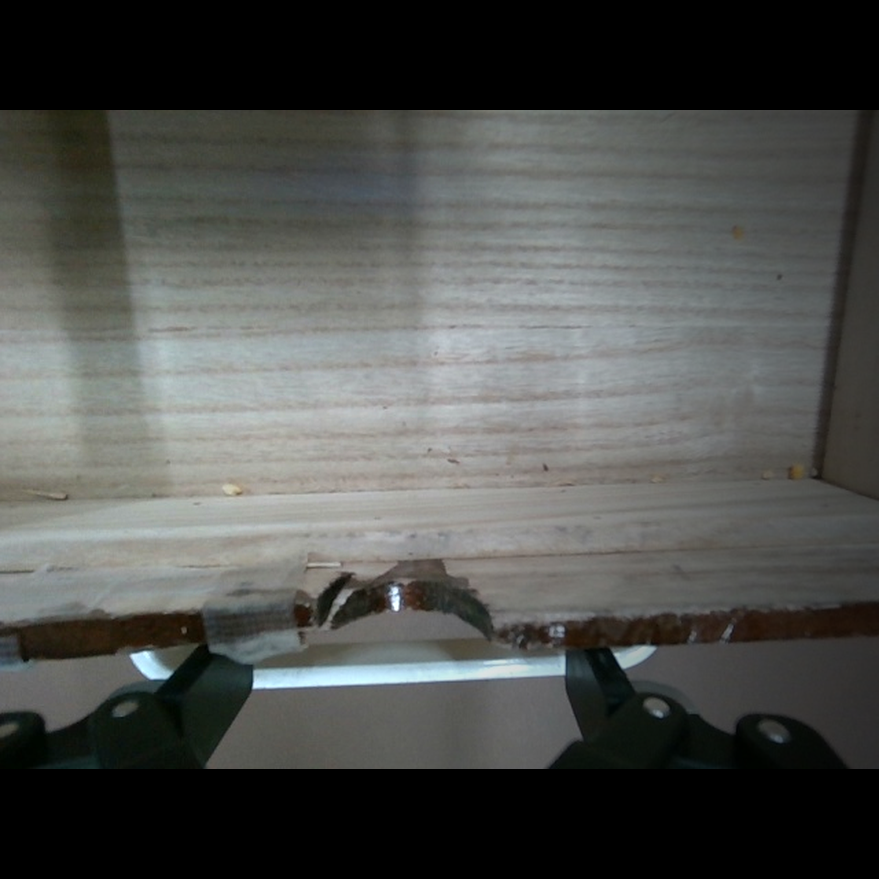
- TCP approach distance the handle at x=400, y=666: 4 centimetres
